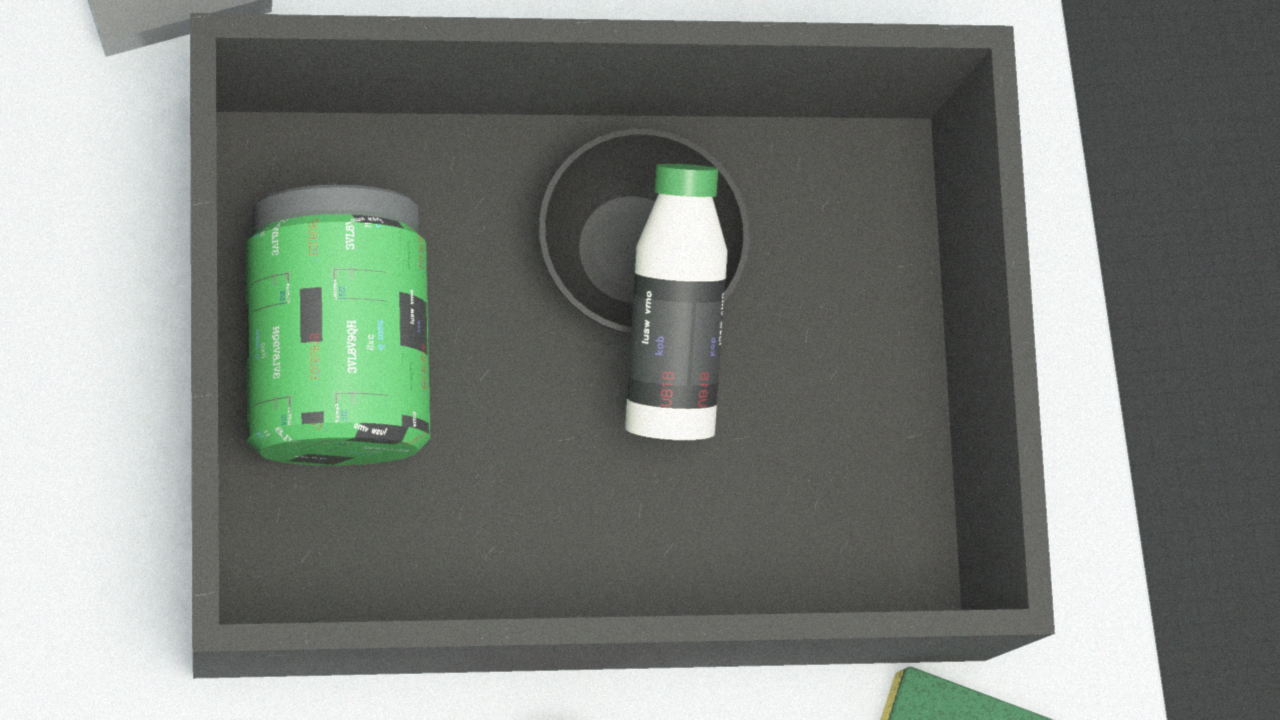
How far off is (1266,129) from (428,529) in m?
1.241

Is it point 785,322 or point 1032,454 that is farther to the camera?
point 785,322

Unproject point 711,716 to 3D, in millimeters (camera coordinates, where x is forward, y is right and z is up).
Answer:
(1392, 36, -179)

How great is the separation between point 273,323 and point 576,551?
197 mm

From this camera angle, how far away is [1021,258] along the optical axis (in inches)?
52.81

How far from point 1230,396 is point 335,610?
1177mm

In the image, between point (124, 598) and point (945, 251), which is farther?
point (945, 251)

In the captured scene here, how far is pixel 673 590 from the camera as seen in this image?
1.400m

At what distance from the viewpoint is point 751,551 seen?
1410 mm

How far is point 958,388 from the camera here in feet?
4.673

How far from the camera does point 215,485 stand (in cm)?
125.9

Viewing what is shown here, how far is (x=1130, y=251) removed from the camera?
2.363 meters

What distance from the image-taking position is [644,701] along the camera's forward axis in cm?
138.9

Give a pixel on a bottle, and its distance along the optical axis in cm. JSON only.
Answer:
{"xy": [677, 309], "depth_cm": 133.9}

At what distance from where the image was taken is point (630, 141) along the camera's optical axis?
141.1 centimetres

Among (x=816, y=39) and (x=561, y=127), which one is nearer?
(x=816, y=39)

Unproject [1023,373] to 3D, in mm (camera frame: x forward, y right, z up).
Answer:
(1329, 183, -6)

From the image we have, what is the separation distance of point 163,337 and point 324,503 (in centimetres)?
11.6
